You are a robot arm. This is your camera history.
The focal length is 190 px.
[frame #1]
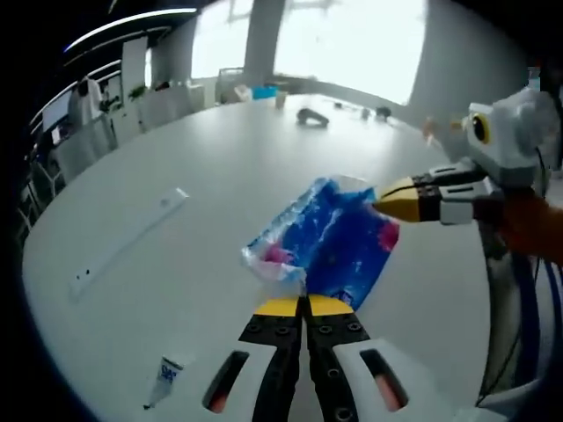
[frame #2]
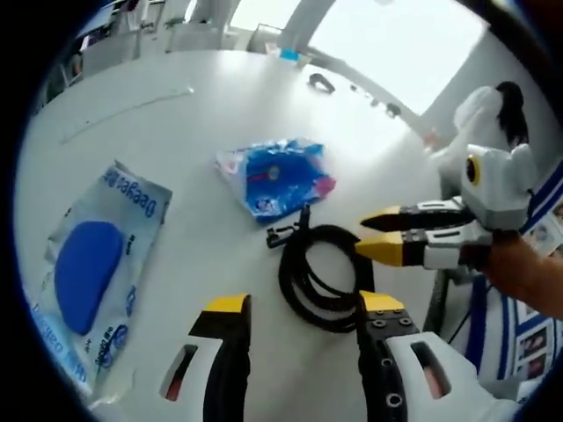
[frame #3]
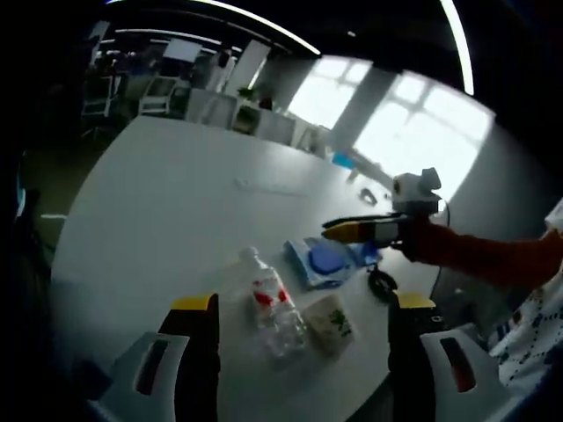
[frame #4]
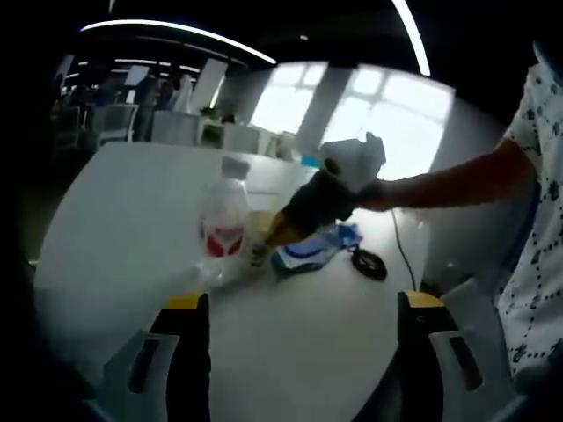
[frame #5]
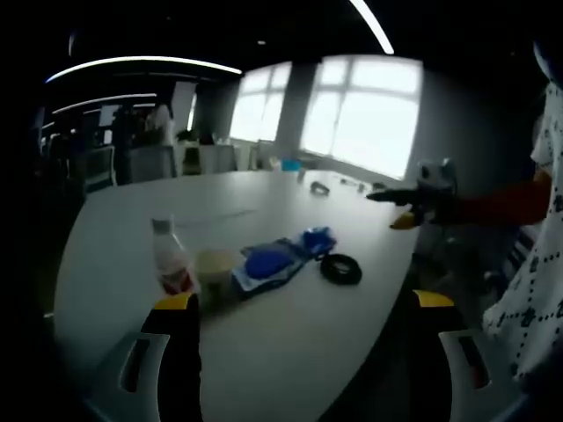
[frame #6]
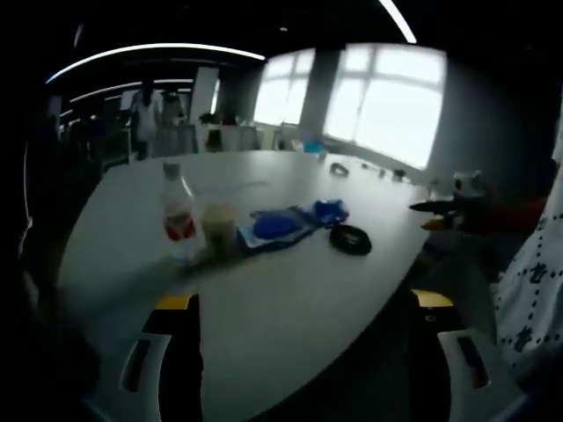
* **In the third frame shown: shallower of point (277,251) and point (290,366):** Point (290,366)
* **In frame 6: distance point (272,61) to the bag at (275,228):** 4630 millimeters
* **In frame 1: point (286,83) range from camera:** 1812 millimeters
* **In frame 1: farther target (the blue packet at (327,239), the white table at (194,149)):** The white table
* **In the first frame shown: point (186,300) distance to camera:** 165 millimeters
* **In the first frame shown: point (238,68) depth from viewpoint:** 1276 millimeters
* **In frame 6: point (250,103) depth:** 3983 millimeters
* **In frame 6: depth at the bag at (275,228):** 422 millimeters
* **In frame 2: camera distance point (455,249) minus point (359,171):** -223 millimeters
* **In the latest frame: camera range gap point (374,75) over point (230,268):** 1686 millimeters
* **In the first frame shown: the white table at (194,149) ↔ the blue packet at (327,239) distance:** 444 millimeters
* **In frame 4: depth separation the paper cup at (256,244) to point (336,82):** 2382 millimeters
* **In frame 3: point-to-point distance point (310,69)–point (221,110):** 3535 millimeters
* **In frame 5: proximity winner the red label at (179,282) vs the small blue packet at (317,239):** The red label
